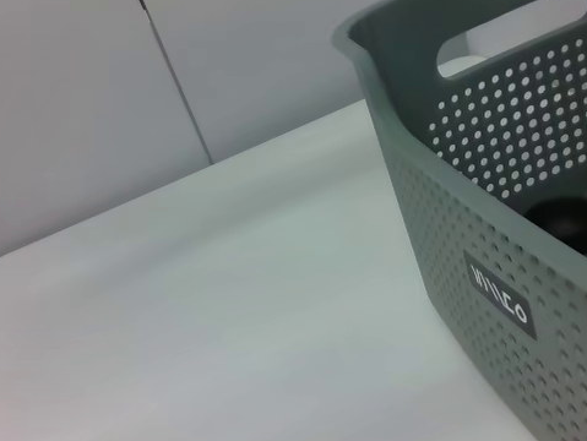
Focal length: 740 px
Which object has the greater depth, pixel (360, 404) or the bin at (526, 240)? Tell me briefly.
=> Measured from the camera, the farther of pixel (360, 404) and the bin at (526, 240) is pixel (360, 404).
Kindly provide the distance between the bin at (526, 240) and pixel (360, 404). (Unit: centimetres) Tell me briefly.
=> The real-world distance between the bin at (526, 240) and pixel (360, 404) is approximately 20.7 cm.
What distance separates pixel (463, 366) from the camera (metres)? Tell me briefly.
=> In this image, the depth of pixel (463, 366) is roughly 0.438 m.
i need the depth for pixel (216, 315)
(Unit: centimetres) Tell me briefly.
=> Pixel (216, 315) lies at roughly 56.8 cm from the camera.
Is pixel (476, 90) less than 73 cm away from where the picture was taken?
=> Yes
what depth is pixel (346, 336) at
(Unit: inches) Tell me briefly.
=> From where the picture was taken, pixel (346, 336) is about 19.5 in away.
